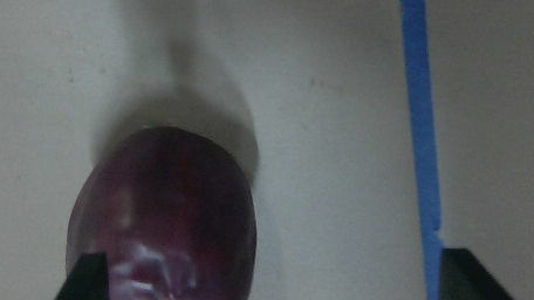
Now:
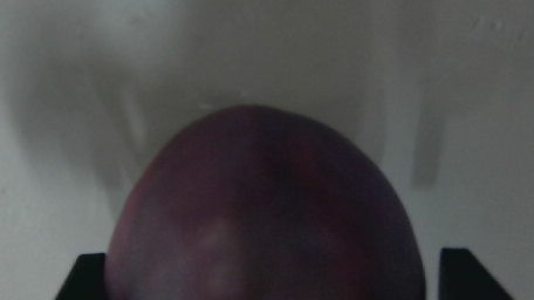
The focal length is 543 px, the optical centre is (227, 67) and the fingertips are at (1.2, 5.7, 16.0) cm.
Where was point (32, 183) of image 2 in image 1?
[37, 172]
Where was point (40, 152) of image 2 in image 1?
[43, 153]
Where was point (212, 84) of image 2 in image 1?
[149, 113]
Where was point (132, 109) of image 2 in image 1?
[101, 126]
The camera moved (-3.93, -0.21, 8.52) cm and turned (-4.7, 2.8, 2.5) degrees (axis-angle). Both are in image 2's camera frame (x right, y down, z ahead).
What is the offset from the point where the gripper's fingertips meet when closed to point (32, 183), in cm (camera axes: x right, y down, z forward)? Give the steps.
In image 1: (37, 172)
Lens distortion: small
With the camera's turn undone = (37, 172) rotated by (4.7, -2.8, -2.5) degrees = (13, 137)
Parallax in y = 137 - 183 = -46 px
Pixels from centre = 137 - 67 = 70 px
Depth = (focal length * move down - pixels from centre * move ahead) / parallax = (543 * (-0.21) - 70 * 8.52) / (-46) = (-114.03 - 596.4) / (-46) = -710.43 / (-46) = 15.4 cm
Right of the camera = (x - centre x) * depth / focal length = (32 - 227) * 15.4 / 543 = -5.5 cm
Down from the camera = (y - centre y) * depth / focal length = (183 - 67) * 15.4 / 543 = 3.3 cm
Offset = (right, down, depth) - fingertips = (-5.5, 3.3, 15.4) - (1.2, 5.7, 16.0) = (-6.7, -2.4, -0.6) cm
Between the fingers? no
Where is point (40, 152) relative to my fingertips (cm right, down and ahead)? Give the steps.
In image 1: (43, 153)
Lens distortion: small
With the camera's turn undone = (43, 153) rotated by (4.7, -2.8, -2.5) degrees = (18, 117)
Parallax in y = 117 - 152 = -35 px
Pixels from centre = 117 - 67 = 50 px
Depth = (focal length * move down - pixels from centre * move ahead) / parallax = (543 * (-0.21) - 50 * 8.52) / (-35) = (-114.03 - 426) / (-35) = -540.03 / (-35) = 15.4 cm
Right of the camera = (x - centre x) * depth / focal length = (40 - 227) * 15.4 / 543 = -5.3 cm
Down from the camera = (y - centre y) * depth / focal length = (152 - 67) * 15.4 / 543 = 2.4 cm
Offset = (right, down, depth) - fingertips = (-5.3, 2.4, 15.4) - (1.2, 5.7, 16.0) = (-6.5, -3.3, -0.6) cm
Between the fingers? no
